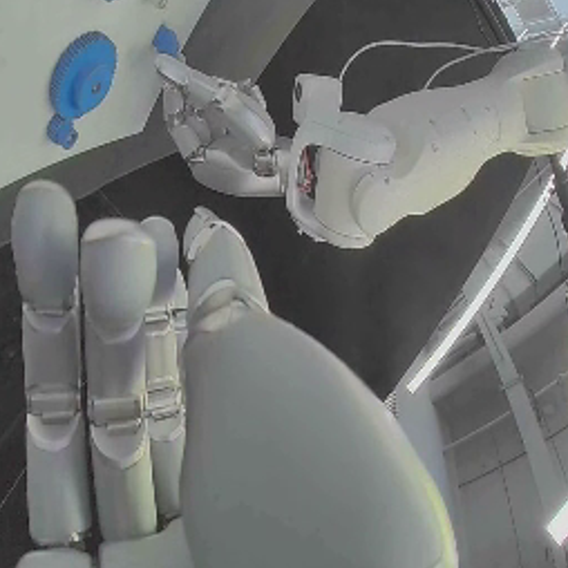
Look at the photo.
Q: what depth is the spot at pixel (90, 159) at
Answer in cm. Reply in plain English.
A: Measured from the camera, the spot at pixel (90, 159) is 29.5 centimeters away.
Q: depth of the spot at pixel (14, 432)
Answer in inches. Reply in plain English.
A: The estimated depth of the spot at pixel (14, 432) from the camera is 18.3 inches.
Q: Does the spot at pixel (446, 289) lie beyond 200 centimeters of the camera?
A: nope
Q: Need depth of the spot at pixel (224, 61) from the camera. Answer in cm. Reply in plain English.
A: The spot at pixel (224, 61) lies at roughly 46.2 centimeters from the camera.
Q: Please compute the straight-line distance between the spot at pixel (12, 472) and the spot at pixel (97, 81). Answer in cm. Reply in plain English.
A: The 3D distance between the spot at pixel (12, 472) and the spot at pixel (97, 81) comes to 67.3 centimeters.
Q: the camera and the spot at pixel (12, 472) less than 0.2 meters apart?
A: nope
